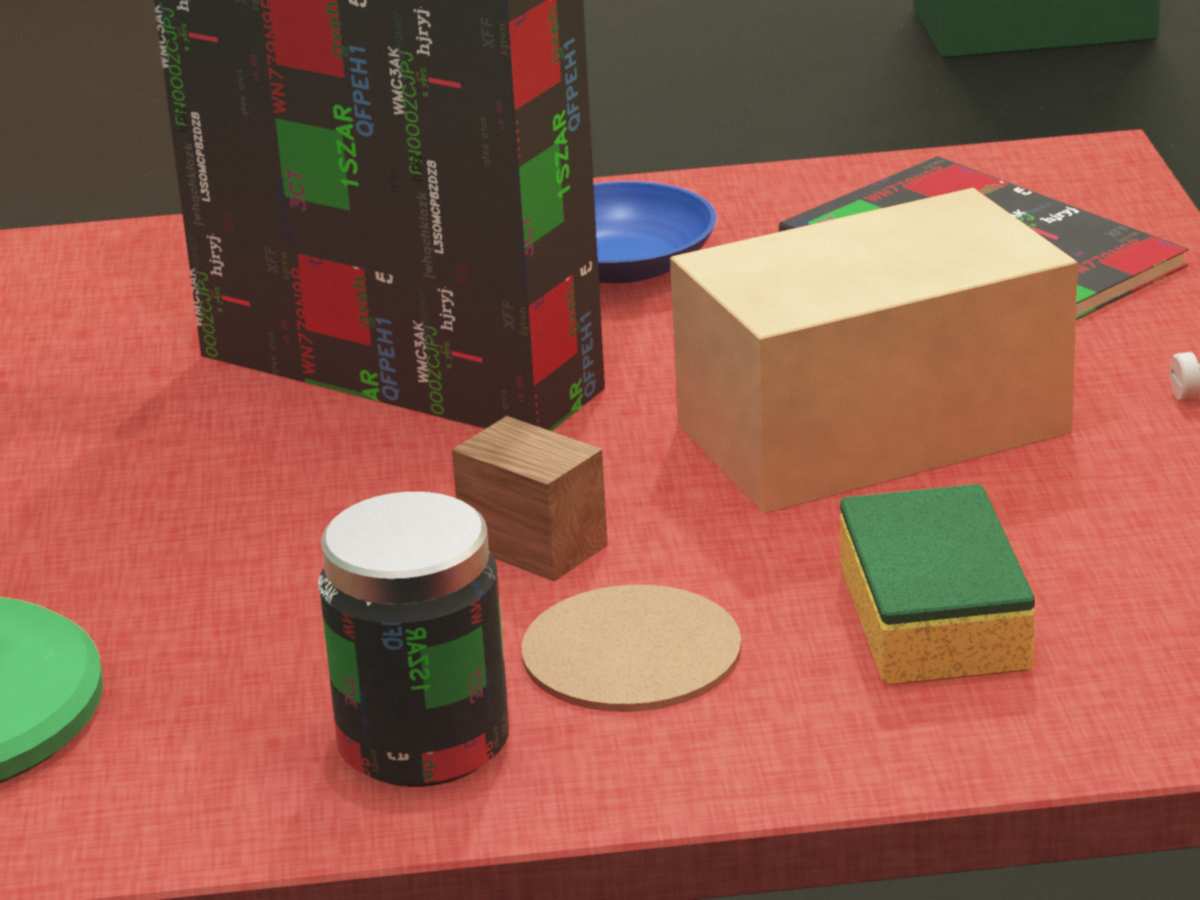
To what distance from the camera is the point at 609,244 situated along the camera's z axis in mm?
1566

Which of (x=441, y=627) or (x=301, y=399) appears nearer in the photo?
(x=441, y=627)

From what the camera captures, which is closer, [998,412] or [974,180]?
[998,412]

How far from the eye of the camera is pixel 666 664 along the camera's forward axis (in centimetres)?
120.2

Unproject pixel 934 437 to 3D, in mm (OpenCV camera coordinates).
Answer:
(153, -6, 1333)

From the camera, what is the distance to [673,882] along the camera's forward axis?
1111 millimetres

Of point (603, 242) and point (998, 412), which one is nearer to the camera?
point (998, 412)

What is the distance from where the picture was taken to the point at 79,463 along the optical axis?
1389mm

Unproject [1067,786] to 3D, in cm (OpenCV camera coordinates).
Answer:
(18.0, 13.0, 112.0)

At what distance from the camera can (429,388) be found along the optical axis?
140.5cm

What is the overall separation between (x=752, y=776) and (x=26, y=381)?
507mm

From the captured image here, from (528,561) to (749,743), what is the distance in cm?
16.6

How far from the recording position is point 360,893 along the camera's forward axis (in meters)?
1.099

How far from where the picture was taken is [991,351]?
1325 millimetres

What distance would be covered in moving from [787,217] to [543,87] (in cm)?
30.8

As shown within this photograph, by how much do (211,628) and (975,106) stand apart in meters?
2.456

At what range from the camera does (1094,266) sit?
1.498 meters
